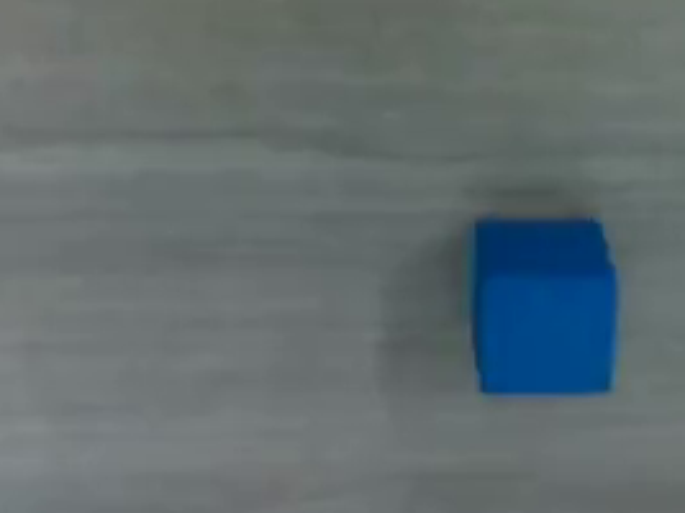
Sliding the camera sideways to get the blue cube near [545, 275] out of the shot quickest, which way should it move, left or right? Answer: left
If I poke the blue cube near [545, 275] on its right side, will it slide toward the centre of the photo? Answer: yes
